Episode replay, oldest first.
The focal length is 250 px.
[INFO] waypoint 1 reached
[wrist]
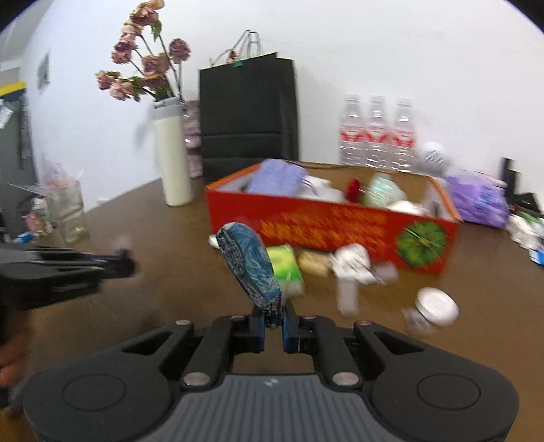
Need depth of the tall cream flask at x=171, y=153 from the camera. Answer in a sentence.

From the lens, the tall cream flask at x=171, y=153 is about 45 cm away.

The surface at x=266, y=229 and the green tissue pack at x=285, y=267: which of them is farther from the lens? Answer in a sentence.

Between the surface at x=266, y=229 and the green tissue pack at x=285, y=267, the greater distance from the camera belongs to the surface at x=266, y=229.

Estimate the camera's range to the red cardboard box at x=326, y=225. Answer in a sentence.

The red cardboard box at x=326, y=225 sits 28 cm from the camera.

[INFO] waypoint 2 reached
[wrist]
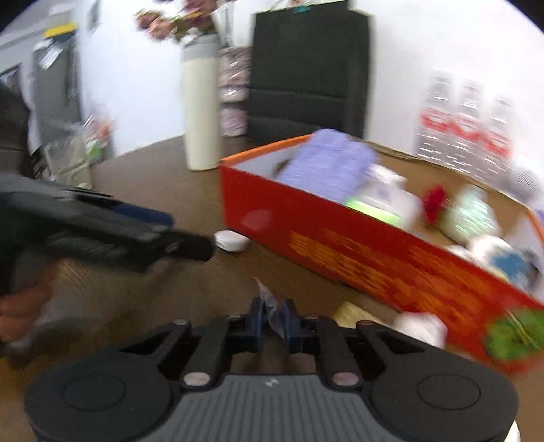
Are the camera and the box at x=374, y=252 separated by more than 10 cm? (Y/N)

Y

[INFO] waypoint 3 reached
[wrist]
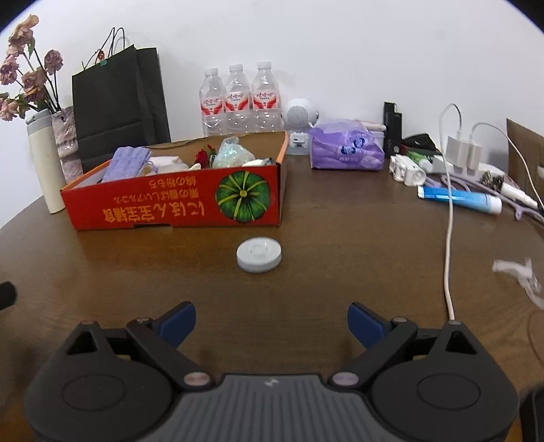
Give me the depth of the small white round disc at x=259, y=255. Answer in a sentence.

From the viewpoint of this photo, the small white round disc at x=259, y=255 is 22 cm away.

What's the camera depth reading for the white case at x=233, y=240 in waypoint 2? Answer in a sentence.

The white case at x=233, y=240 in waypoint 2 sits 22 cm from the camera.

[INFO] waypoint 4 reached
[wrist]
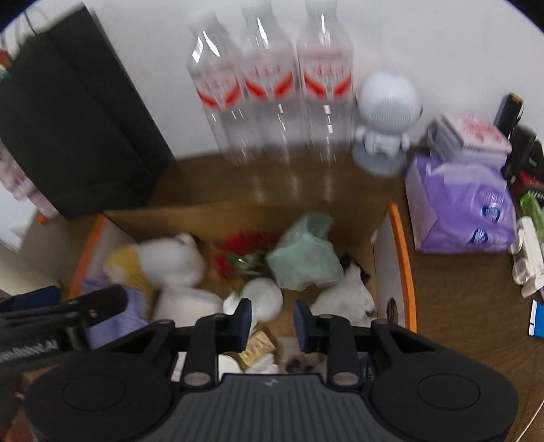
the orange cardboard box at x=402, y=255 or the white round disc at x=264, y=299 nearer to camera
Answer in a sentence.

Between the orange cardboard box at x=402, y=255 and the white round disc at x=264, y=299, the one more in the foreground is the orange cardboard box.

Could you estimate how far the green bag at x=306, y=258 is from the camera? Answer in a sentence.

The estimated depth of the green bag at x=306, y=258 from the camera is 21 cm.

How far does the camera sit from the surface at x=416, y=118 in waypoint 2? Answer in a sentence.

The range from the camera to the surface at x=416, y=118 in waypoint 2 is 40 cm.

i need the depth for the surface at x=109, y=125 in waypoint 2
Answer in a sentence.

By my estimate, the surface at x=109, y=125 in waypoint 2 is 138 cm from the camera.

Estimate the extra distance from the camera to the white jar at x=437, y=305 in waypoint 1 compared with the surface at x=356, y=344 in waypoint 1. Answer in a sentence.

Measured from the camera, the white jar at x=437, y=305 in waypoint 1 sits behind the surface at x=356, y=344 in waypoint 1 by 11 cm.

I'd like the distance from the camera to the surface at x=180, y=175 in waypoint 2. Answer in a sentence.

By my estimate, the surface at x=180, y=175 in waypoint 2 is 38 cm from the camera.

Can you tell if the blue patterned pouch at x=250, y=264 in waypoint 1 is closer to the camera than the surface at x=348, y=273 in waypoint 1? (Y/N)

Y

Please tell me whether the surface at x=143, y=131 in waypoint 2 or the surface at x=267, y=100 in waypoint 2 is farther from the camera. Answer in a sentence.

Out of the surface at x=143, y=131 in waypoint 2 and the surface at x=267, y=100 in waypoint 2, the one further from the camera is the surface at x=143, y=131 in waypoint 2.

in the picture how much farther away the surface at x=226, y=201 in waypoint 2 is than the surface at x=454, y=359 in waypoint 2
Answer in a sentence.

The offset in depth of the surface at x=226, y=201 in waypoint 2 relative to the surface at x=454, y=359 in waypoint 2 is 18 cm.

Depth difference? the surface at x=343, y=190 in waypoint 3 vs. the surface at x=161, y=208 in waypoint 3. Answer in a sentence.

The surface at x=343, y=190 in waypoint 3 is farther from the camera than the surface at x=161, y=208 in waypoint 3 by 8 cm.

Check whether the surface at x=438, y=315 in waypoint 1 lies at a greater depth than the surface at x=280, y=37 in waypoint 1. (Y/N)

N

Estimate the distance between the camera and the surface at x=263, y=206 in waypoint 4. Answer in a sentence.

The camera sees the surface at x=263, y=206 in waypoint 4 at a depth of 23 cm.

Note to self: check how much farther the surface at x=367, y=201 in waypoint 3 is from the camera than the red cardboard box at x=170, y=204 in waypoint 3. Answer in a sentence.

Behind the red cardboard box at x=170, y=204 in waypoint 3, at a greater camera distance, sits the surface at x=367, y=201 in waypoint 3, by 6 cm.

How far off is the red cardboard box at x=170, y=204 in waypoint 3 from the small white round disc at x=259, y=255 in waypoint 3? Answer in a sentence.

The distance of the small white round disc at x=259, y=255 in waypoint 3 from the red cardboard box at x=170, y=204 in waypoint 3 is about 13 cm.

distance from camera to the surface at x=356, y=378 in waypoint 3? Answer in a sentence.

The distance from the camera to the surface at x=356, y=378 in waypoint 3 is 6 cm.

